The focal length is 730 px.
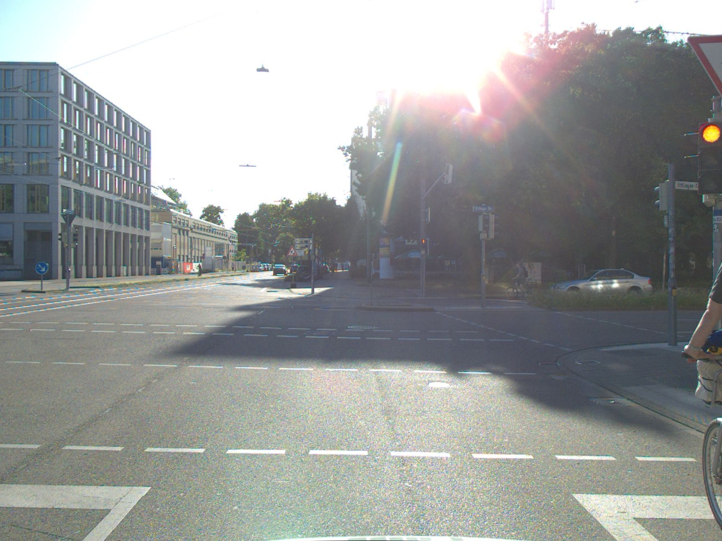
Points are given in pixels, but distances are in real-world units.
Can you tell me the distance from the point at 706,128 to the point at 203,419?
255 inches

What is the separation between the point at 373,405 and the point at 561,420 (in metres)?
2.09

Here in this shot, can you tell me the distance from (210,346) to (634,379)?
25.4 feet

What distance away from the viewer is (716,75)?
8.58m

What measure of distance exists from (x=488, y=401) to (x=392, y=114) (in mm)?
43322

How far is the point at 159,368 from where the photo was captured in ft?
35.8

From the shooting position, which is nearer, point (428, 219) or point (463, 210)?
point (428, 219)

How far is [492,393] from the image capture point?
9574mm

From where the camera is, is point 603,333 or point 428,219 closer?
point 603,333

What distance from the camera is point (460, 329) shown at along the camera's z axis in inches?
722

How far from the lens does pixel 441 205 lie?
146 ft

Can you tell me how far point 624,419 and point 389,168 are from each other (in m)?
40.8

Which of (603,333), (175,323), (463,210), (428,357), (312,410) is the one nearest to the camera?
(312,410)

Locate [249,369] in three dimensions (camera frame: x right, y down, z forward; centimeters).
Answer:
(-170, 144, 1109)

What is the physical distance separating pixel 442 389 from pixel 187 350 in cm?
560

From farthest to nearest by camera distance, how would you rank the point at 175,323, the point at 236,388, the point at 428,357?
the point at 175,323 → the point at 428,357 → the point at 236,388

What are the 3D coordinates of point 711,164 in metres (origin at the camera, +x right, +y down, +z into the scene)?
(4.09, -1.18, 8.45)

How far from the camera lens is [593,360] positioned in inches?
496

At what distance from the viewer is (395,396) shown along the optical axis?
9040 millimetres

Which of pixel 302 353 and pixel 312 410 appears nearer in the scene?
pixel 312 410

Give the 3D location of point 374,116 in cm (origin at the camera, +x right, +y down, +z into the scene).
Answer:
(94, -1035, 5134)

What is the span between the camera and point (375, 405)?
831 centimetres

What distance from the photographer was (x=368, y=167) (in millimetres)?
47733
